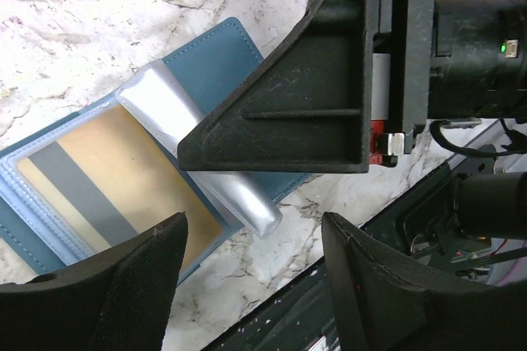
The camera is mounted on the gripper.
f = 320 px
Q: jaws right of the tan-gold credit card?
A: yep
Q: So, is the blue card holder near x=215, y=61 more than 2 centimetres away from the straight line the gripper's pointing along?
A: yep
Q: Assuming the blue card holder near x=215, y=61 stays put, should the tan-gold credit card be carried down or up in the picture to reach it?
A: up
